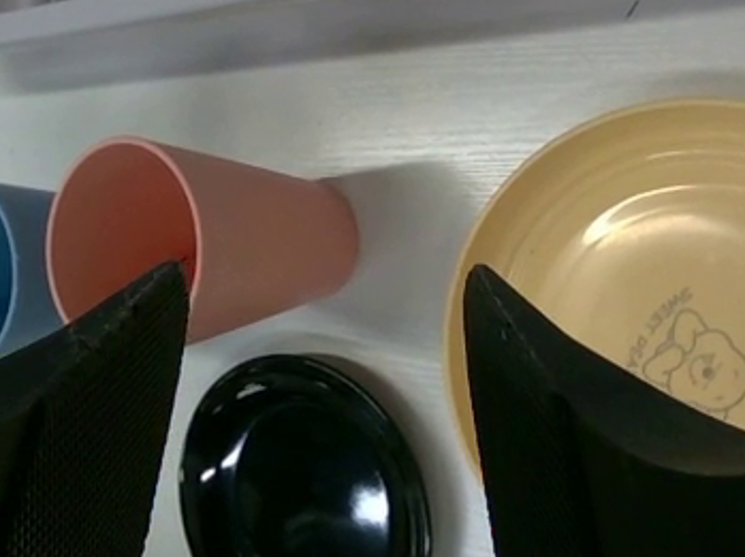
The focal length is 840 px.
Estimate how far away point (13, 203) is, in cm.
37.2
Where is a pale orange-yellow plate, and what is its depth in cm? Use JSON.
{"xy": [733, 250], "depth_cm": 31.7}
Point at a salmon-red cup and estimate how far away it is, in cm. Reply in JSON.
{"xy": [267, 242], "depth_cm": 34.0}
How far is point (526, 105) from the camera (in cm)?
37.0
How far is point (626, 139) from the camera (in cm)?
33.1
